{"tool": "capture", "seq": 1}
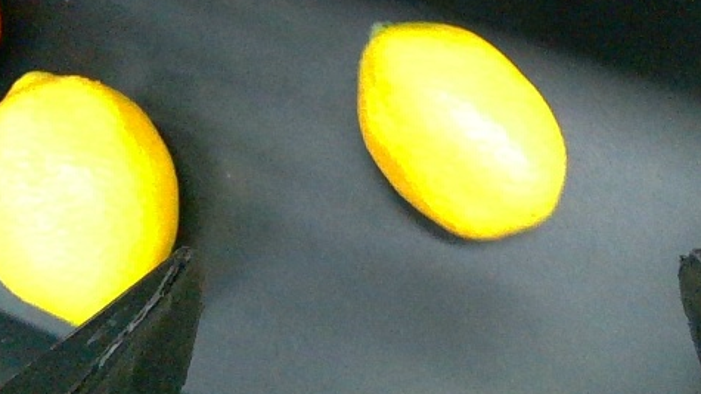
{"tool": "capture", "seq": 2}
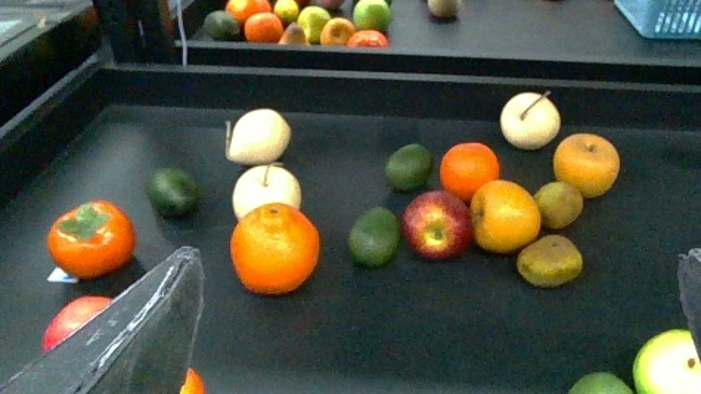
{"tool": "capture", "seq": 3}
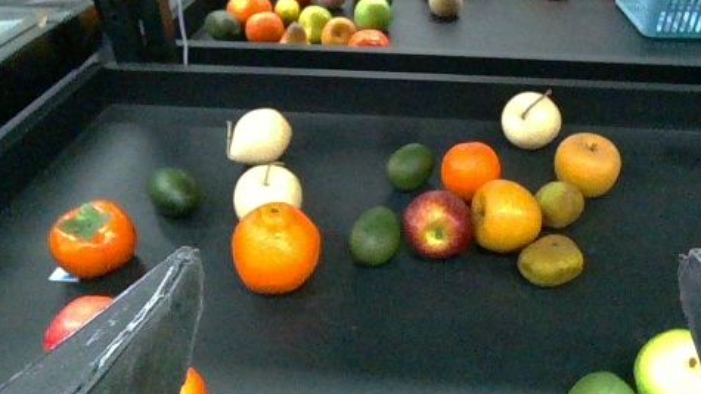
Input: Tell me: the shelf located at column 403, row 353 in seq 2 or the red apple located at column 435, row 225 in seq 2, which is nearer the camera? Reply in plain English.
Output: Of the two, the shelf located at column 403, row 353 in seq 2 and the red apple located at column 435, row 225 in seq 2, the one nearest the camera is the shelf.
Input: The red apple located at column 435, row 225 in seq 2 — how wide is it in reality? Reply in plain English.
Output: The true width of the red apple located at column 435, row 225 in seq 2 is 8.2 centimeters.
